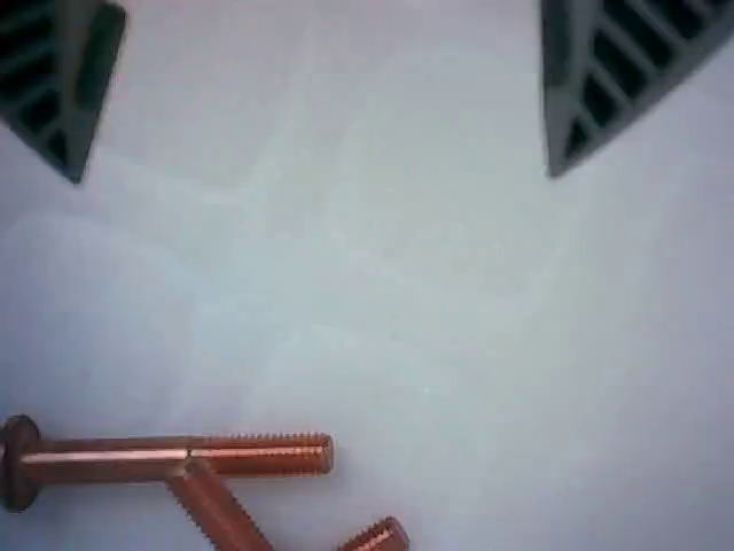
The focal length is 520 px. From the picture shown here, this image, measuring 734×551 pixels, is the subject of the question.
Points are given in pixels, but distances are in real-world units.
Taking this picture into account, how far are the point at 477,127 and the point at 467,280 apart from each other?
0.077m

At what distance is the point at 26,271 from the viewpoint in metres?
0.254

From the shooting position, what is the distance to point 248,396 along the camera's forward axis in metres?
0.255

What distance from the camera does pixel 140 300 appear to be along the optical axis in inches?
10.04

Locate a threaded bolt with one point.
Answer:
(173,456)

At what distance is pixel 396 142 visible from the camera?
259mm

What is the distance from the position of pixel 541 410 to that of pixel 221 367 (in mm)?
160

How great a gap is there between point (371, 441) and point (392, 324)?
0.059 metres

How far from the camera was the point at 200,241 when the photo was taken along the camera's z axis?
256 millimetres

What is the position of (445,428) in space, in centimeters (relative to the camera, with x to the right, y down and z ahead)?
(3.9, 7.6, 25.7)

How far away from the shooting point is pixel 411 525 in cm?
25.5

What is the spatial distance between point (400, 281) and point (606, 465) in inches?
5.36

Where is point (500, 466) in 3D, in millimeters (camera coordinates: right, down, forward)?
(66, 94, 257)

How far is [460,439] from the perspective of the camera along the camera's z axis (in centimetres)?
25.7

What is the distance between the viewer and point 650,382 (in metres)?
0.259
